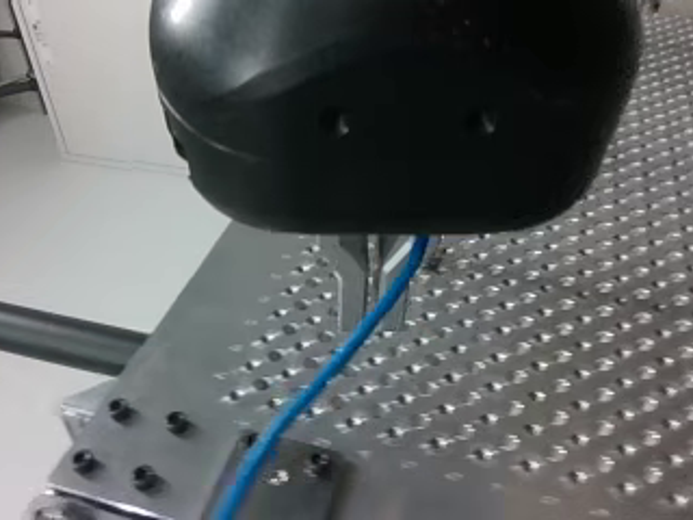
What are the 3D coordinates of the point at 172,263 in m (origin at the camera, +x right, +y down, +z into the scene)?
(-0.393, 0.007, 1.469)

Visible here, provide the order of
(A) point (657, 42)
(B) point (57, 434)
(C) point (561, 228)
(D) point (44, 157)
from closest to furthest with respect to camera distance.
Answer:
(C) point (561, 228), (A) point (657, 42), (B) point (57, 434), (D) point (44, 157)

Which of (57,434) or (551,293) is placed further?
(57,434)

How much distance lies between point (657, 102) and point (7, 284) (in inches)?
52.65

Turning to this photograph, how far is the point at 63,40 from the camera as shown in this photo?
154.3 cm

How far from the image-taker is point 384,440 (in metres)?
0.301

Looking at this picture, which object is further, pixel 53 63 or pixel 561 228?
pixel 53 63

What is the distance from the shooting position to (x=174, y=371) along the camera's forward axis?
0.332 m

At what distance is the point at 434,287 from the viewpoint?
1.251 ft

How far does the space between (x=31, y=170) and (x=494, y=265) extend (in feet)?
5.497

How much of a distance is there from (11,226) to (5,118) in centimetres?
59.1

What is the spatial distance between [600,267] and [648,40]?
0.365 meters

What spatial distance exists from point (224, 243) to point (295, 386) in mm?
125

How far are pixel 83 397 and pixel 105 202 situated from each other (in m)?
1.404

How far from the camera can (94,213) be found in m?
1.610

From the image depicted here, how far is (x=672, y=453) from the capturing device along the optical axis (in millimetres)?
296

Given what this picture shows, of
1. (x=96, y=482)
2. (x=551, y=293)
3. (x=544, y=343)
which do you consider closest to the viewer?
(x=96, y=482)

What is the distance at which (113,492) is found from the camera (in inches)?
11.00

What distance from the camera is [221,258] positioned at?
0.401 metres

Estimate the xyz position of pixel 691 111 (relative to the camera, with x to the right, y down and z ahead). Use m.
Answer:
(0.274, -0.118, 0.540)

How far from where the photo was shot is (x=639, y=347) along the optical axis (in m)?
0.349

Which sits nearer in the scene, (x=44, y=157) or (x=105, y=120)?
(x=105, y=120)

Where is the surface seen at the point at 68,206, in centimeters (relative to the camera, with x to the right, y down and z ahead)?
(-69.8, -13.3, 163.1)
